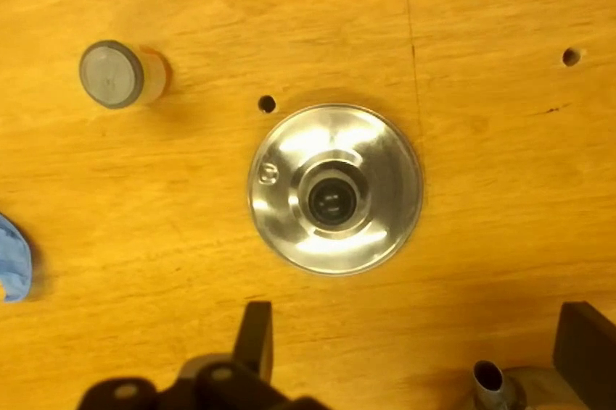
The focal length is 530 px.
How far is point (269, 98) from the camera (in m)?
0.283
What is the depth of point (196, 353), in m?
0.331
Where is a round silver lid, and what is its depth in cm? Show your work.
Location: (335, 169)
Edges: (248, 189), (421, 189)
Size in the image = 421 - 248 = 173 px
Real size ≈ 9.3 cm
Distance = focal length × real size / size in the image = 530 × 9.3 / 173 = 28.5 cm
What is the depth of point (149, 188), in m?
0.300
